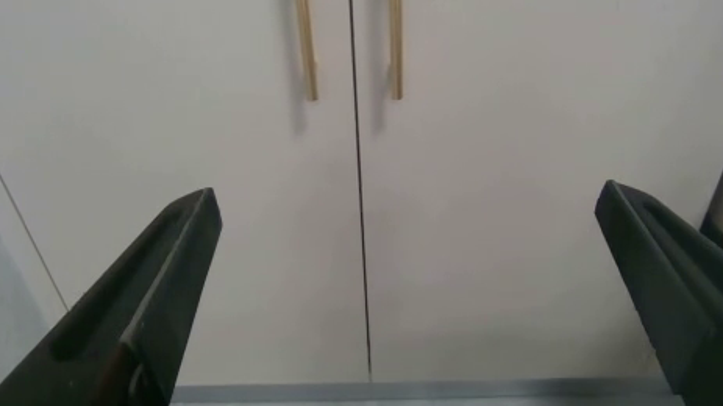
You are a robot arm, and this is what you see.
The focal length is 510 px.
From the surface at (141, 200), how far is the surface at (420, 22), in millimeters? 359 mm
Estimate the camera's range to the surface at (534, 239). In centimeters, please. 59.8 cm
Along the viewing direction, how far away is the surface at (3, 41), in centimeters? 49.0 cm
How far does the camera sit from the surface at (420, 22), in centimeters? 47.1 cm
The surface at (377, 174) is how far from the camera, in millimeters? 556 mm
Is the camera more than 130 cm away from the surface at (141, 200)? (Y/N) N
